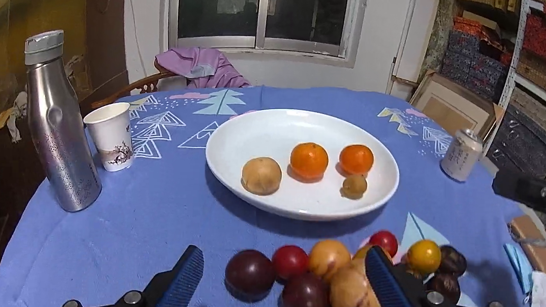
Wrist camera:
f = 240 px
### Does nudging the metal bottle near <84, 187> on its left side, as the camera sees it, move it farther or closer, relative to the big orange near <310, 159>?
closer

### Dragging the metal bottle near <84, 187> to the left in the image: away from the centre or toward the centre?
away from the centre

